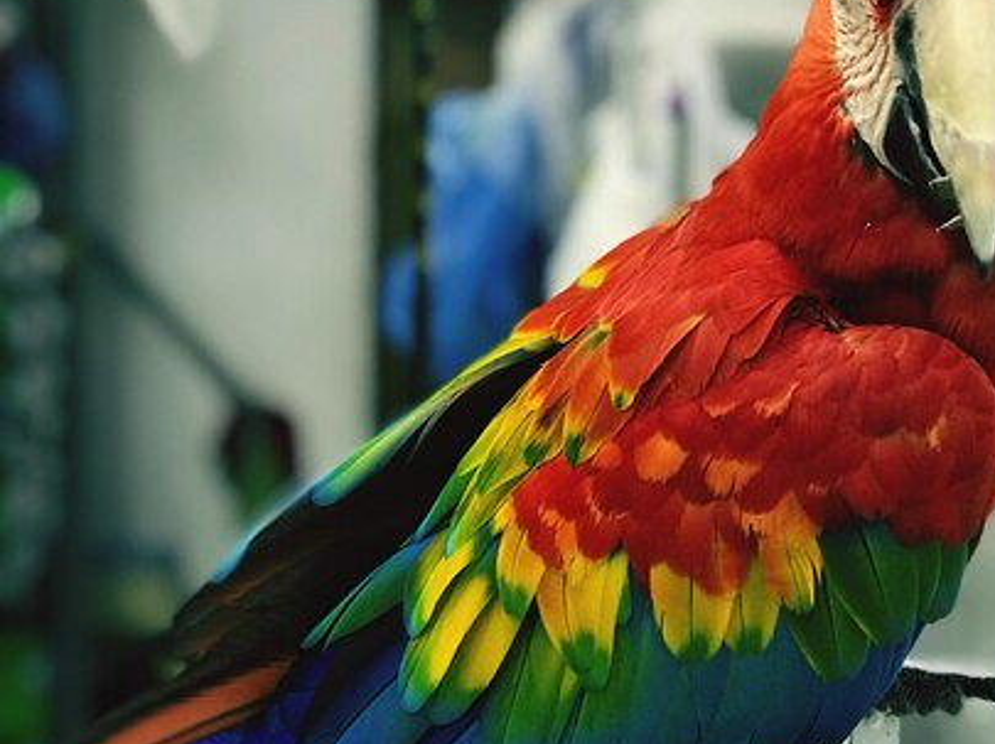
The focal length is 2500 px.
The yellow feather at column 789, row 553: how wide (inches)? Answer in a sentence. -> From the image, the width of the yellow feather at column 789, row 553 is estimated at 0.7 inches.
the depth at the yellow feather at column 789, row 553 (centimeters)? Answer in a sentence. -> The camera is separated from the yellow feather at column 789, row 553 by 79.3 centimeters.
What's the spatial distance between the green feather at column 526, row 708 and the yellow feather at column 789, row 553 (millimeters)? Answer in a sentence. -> Between the green feather at column 526, row 708 and the yellow feather at column 789, row 553, the distance is 101 millimeters.
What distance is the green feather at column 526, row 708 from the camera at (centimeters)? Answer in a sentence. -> The estimated depth of the green feather at column 526, row 708 from the camera is 81.3 centimeters.
